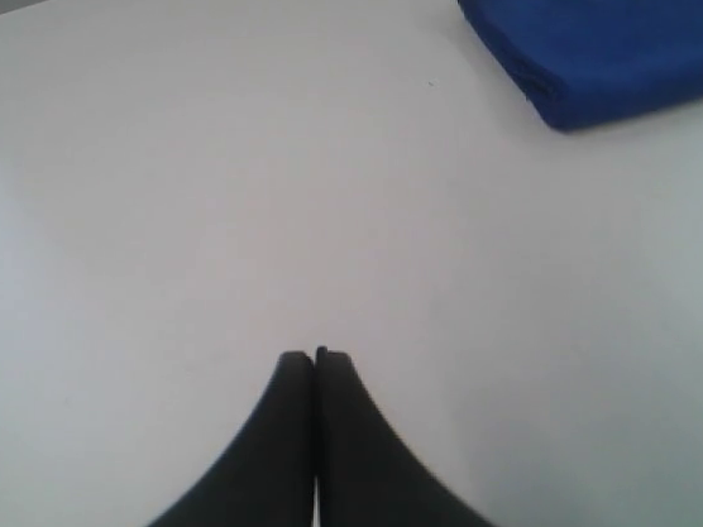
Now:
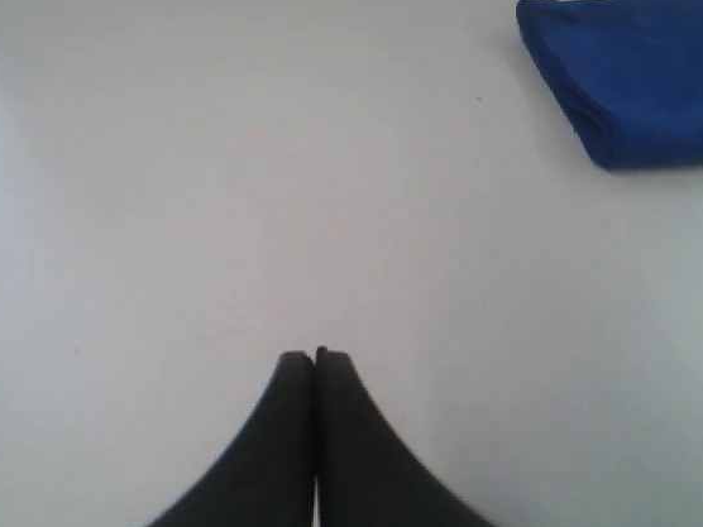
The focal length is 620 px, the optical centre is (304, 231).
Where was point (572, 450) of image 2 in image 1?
[563, 413]
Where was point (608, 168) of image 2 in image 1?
[564, 130]
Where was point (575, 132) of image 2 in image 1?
[528, 99]
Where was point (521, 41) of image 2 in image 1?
[464, 19]
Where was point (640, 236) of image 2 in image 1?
[603, 191]
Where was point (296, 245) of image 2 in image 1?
[271, 258]
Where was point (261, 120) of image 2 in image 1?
[222, 141]
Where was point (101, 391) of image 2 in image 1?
[99, 435]
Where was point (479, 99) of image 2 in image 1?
[431, 83]
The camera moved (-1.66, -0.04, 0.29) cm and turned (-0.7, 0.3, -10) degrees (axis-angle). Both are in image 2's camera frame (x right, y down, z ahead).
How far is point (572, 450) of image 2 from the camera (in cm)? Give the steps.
Same point in image 1: (563, 413)
Lens distortion: small
Corrected for the turn = (563, 413) rotated by (0.7, -0.3, 10) degrees = (524, 446)
Disparity in x = 524 - 572 = -48 px
Pixels from centre = 524 - 304 = 220 px
Depth = (focal length * move right - pixels from centre * move ahead) / disparity = (620 * (-1.66) - 220 * 0.29) / (-48) = (-1029.2 - 63.8) / (-48) = -1093 / (-48) = 22.8 cm
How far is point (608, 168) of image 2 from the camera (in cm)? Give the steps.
Same point in image 1: (564, 130)
Lens distortion: small
Corrected for the turn = (564, 130) rotated by (0.7, -0.3, 10) degrees = (575, 169)
Disparity in x = 575 - 608 = -33 px
Pixels from centre = 575 - 304 = 271 px
Depth = (focal length * move right - pixels from centre * move ahead) / disparity = (620 * (-1.66) - 271 * 0.29) / (-33) = (-1029.2 - 78.59) / (-33) = -1107.79 / (-33) = 33.6 cm
